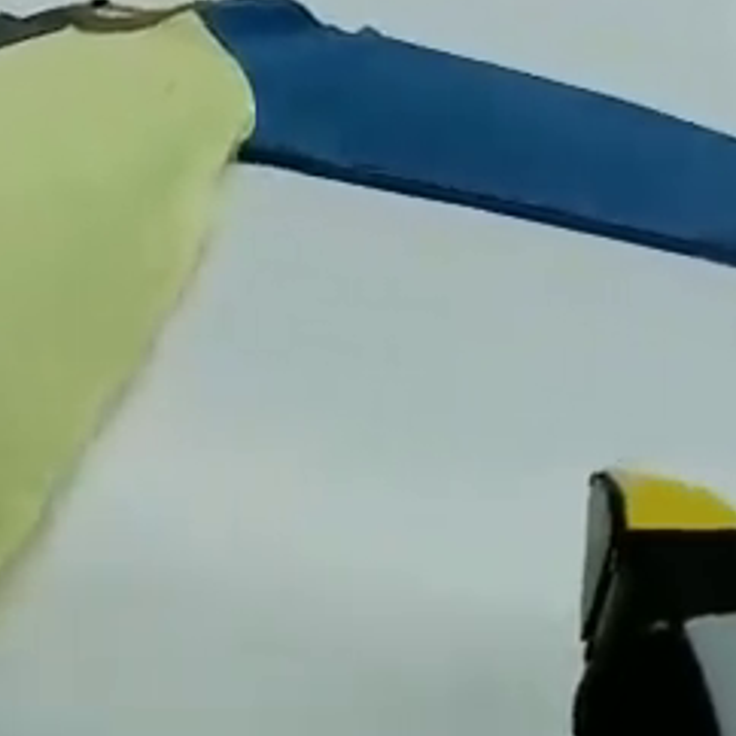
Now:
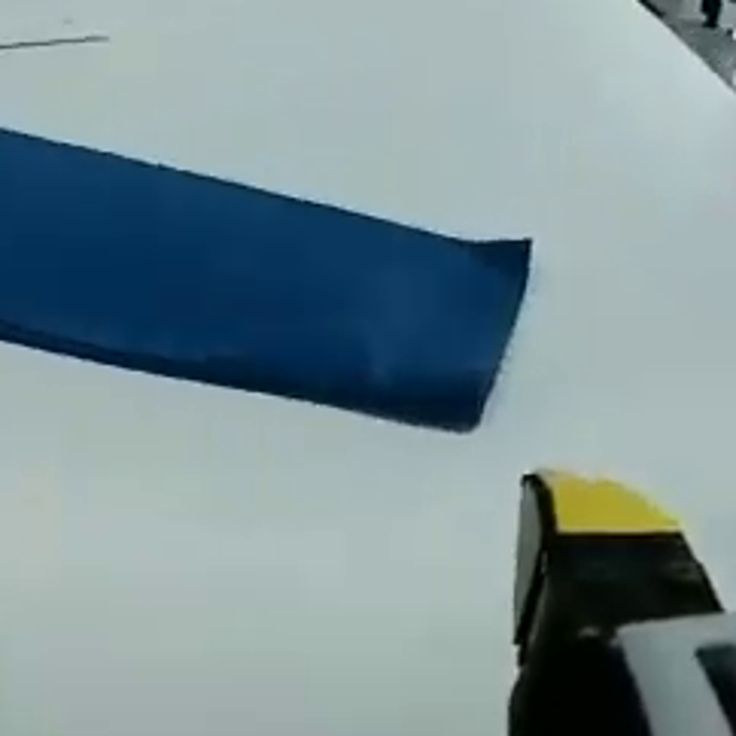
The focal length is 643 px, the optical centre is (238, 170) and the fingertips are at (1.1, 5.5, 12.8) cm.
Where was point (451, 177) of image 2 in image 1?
out of view
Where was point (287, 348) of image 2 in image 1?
out of view
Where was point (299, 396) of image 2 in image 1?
out of view
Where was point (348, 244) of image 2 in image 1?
out of view
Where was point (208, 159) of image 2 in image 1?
[601, 86]
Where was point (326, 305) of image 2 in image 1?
out of view
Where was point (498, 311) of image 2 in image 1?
out of view
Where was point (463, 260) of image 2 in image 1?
out of view
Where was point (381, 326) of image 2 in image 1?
out of view
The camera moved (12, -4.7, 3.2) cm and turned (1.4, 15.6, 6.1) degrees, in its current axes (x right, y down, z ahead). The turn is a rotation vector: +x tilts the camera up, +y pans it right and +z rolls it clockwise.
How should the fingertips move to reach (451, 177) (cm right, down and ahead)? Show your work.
In image 1: out of view, so can't triangulate
Depth ≈ 27.4 cm
Right of the camera ≈ 9.4 cm
Down from the camera ≈ 0.3 cm
Offset = (right, down, depth) - fingertips = (9.4, 0.3, 27.4) - (1.1, 5.5, 12.8) = (8.3, -5.2, 14.6) cm
Between the fingers? no
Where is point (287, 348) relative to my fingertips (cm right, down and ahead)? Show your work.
In image 1: out of view, so can't triangulate
Depth ≈ 20.4 cm
Right of the camera ≈ 1.6 cm
Down from the camera ≈ 5.8 cm
Offset = (right, down, depth) - fingertips = (1.6, 5.8, 20.4) - (1.1, 5.5, 12.8) = (0.5, 0.3, 7.6) cm
Between the fingers? no
